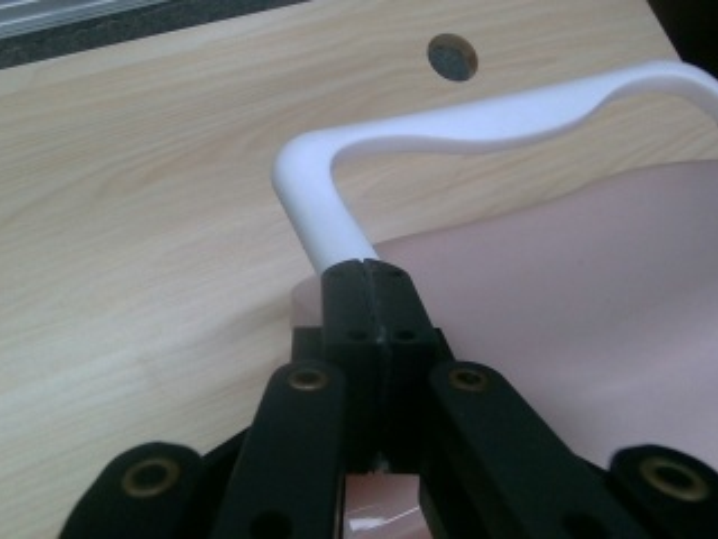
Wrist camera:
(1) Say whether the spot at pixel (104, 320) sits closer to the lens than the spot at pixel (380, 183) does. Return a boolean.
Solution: true
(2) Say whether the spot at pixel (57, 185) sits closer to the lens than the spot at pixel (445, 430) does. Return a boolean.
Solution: false
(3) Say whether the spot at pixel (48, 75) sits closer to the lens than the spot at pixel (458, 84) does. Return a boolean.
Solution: true
